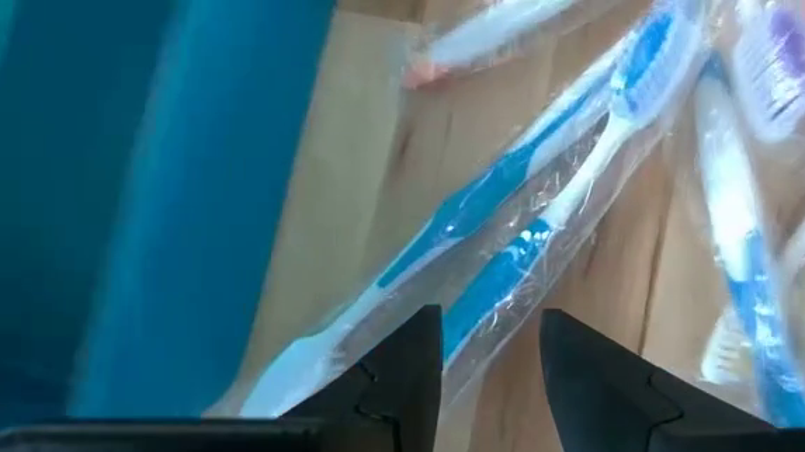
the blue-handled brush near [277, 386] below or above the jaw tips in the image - Below
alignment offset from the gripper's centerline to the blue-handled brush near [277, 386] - Left by 0.062 m, down by 0.027 m
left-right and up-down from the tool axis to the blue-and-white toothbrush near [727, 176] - Right by 0.071 m, up by 0.032 m
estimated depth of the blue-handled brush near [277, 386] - 0.135 m
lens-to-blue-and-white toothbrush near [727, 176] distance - 0.134 m
